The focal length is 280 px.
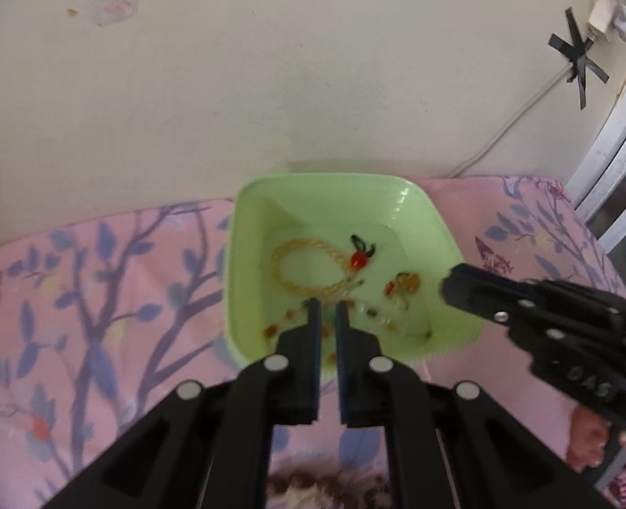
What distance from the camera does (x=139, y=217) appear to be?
0.25 m

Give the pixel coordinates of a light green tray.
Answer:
(243, 248)

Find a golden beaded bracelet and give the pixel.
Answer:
[284, 271]

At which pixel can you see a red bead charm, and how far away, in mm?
[359,259], 238 mm

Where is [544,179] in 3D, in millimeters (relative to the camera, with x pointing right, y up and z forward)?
(423, 135, 369)

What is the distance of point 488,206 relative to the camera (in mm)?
320

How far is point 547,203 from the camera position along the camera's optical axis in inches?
13.97

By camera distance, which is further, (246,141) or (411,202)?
(411,202)

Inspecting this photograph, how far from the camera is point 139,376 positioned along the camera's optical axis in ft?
0.56

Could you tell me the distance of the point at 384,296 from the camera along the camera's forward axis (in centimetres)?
22.8

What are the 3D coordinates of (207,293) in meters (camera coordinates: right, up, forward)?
(-0.088, -0.032, 0.220)

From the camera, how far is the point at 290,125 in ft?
0.74

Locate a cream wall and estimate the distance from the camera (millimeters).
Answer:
(277,71), 179 millimeters

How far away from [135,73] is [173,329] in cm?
19.9

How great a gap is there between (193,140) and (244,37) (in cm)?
9.8

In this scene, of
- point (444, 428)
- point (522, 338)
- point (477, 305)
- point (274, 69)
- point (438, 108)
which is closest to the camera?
point (444, 428)

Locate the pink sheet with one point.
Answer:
[95, 321]

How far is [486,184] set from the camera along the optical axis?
33.3cm

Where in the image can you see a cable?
[504, 130]

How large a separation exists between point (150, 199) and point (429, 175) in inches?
12.66

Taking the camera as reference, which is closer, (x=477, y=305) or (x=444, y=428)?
(x=444, y=428)

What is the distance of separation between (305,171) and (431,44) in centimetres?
17.5

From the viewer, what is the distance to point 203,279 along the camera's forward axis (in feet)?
0.74
